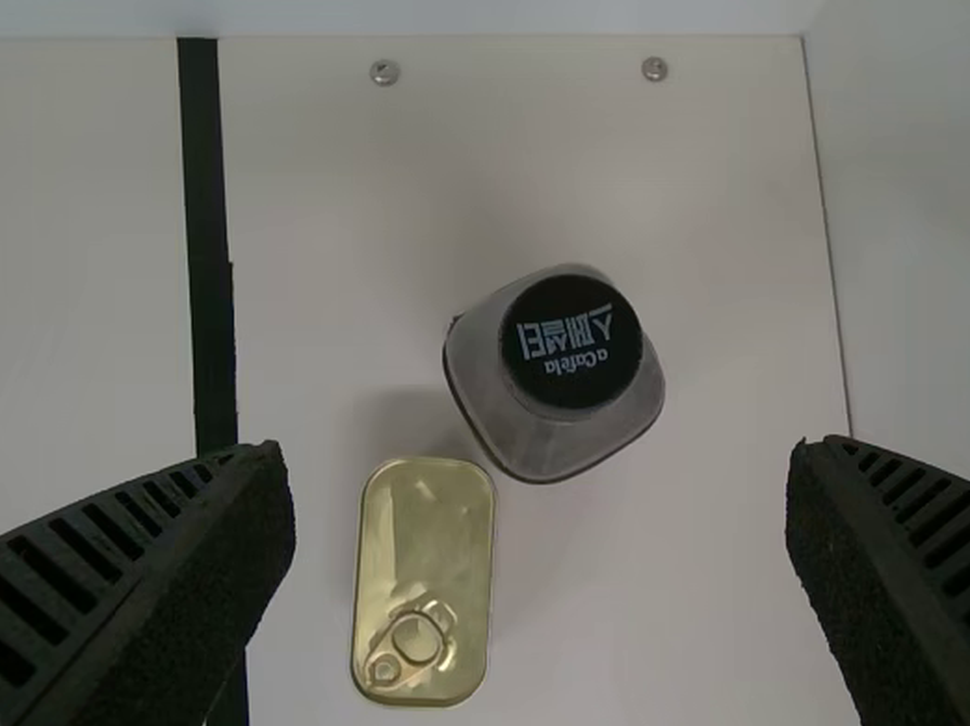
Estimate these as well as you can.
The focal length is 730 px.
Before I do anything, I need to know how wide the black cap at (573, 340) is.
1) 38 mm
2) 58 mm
1) 38 mm
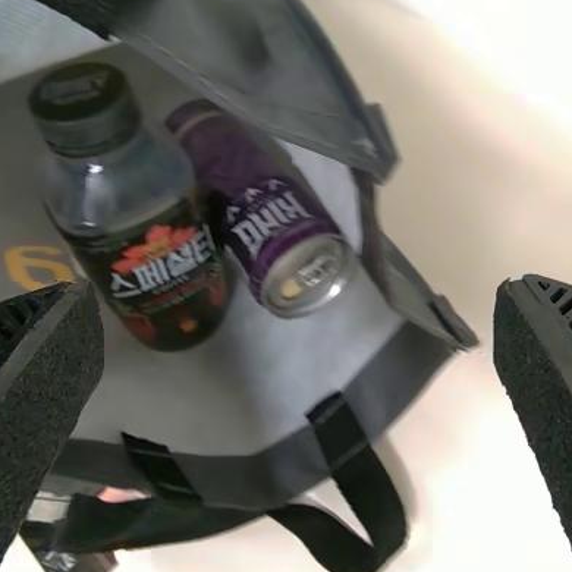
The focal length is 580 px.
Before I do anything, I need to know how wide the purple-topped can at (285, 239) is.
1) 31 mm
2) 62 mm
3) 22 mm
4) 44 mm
4) 44 mm
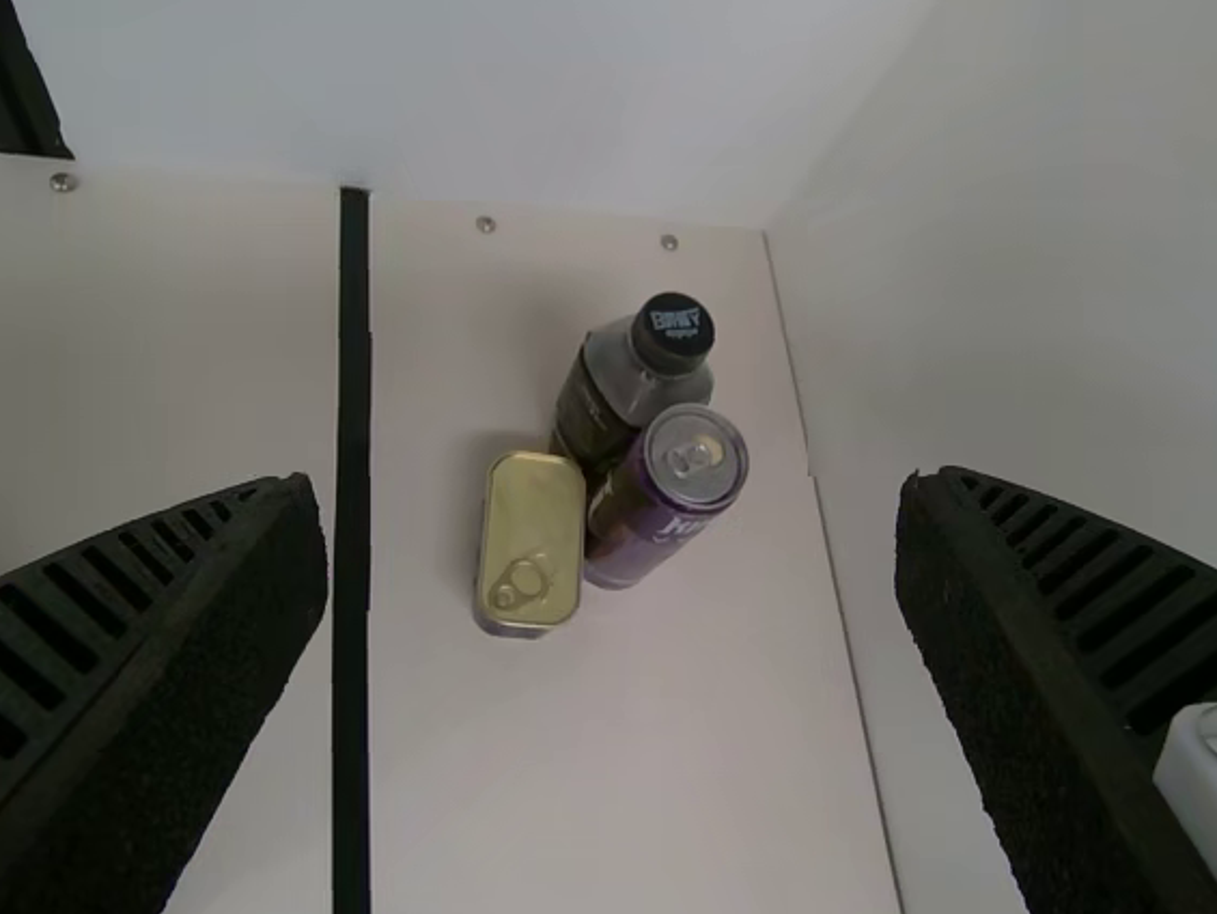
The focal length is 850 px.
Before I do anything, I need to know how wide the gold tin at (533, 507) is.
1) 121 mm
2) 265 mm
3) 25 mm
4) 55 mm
4) 55 mm
